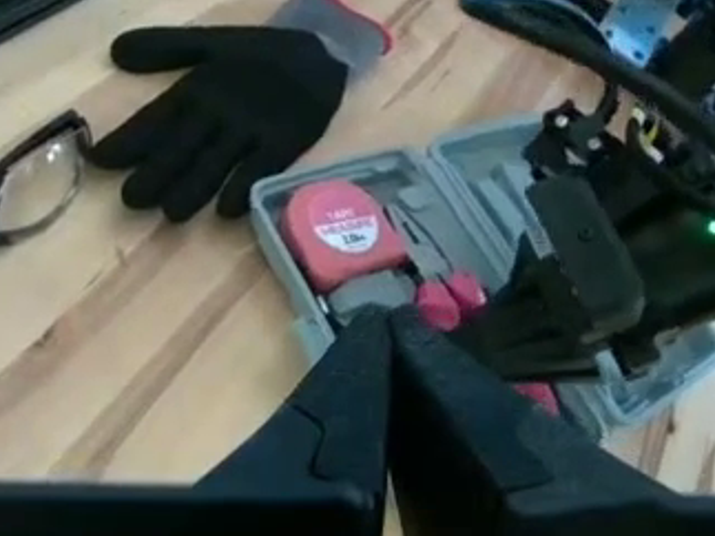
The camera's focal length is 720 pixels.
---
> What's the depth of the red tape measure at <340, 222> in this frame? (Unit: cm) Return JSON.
{"estimate_cm": 39.5}
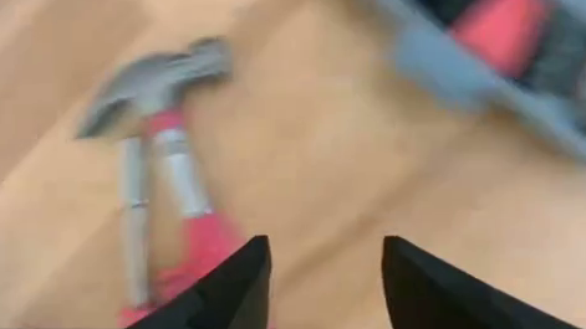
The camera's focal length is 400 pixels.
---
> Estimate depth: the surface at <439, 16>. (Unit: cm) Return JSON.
{"estimate_cm": 18.4}
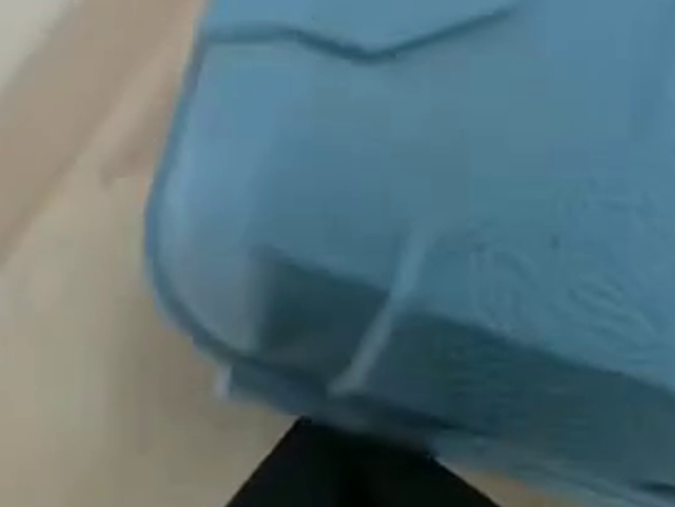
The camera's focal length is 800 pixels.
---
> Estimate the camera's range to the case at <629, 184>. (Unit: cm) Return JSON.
{"estimate_cm": 8.3}
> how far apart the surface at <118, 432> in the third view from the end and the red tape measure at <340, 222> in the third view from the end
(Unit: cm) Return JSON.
{"estimate_cm": 16.0}
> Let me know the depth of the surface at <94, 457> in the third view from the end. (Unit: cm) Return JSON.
{"estimate_cm": 30.0}
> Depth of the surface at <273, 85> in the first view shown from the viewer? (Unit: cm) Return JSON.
{"estimate_cm": 42.9}
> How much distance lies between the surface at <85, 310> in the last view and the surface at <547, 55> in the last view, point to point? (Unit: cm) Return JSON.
{"estimate_cm": 6.6}
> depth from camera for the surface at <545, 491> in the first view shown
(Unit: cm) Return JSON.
{"estimate_cm": 5.9}
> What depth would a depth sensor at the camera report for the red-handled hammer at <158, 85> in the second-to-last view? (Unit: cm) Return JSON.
{"estimate_cm": 17.9}
